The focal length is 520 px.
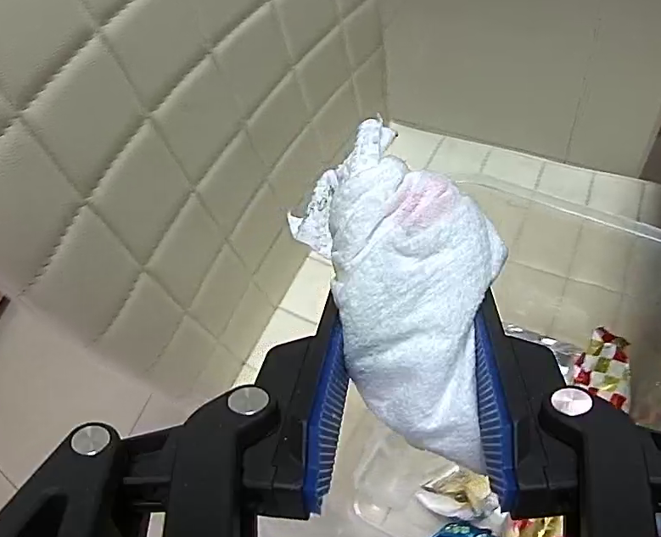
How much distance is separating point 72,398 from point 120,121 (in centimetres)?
93.7

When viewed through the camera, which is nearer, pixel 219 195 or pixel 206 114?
pixel 206 114

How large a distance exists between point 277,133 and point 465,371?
32.7cm

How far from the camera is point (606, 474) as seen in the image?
62 mm

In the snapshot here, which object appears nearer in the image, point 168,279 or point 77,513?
point 77,513

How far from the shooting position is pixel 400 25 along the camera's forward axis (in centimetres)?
138.7

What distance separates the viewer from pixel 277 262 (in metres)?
0.470

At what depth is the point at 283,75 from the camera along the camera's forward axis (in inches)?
14.70

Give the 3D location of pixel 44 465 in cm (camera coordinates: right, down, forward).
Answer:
(-4.4, 3.2, 6.8)

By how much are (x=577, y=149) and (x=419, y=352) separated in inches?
44.72

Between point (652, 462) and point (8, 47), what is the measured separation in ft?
0.874

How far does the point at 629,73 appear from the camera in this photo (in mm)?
1142

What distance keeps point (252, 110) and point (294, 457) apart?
0.323 metres

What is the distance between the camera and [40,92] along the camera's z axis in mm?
214

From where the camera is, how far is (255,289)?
0.456 meters

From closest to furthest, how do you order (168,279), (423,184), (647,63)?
1. (423,184)
2. (168,279)
3. (647,63)

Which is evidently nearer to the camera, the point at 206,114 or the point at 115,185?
the point at 115,185

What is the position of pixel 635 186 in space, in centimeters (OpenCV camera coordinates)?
(32.0, -7.9, 48.2)

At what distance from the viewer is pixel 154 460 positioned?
0.257ft

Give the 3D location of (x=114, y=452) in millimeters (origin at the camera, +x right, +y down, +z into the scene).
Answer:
(-34, 29, 73)

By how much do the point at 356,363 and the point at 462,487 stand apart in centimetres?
30.3

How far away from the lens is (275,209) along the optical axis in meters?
0.437

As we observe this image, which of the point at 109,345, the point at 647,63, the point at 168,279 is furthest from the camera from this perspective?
the point at 647,63
